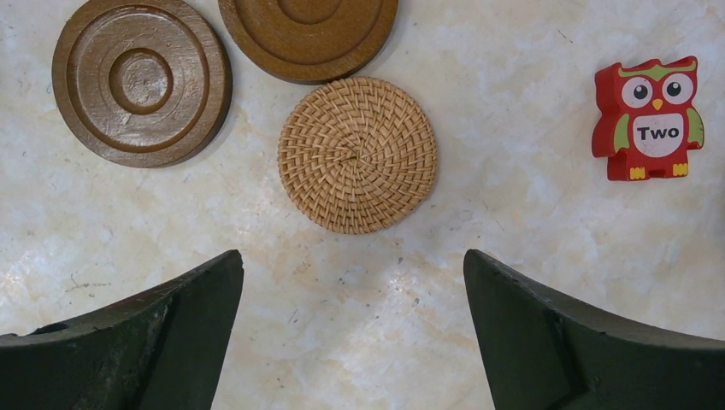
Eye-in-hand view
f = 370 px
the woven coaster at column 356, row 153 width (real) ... 0.099m
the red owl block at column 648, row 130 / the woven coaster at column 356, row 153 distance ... 0.173m
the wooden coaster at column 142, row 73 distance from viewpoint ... 0.231m
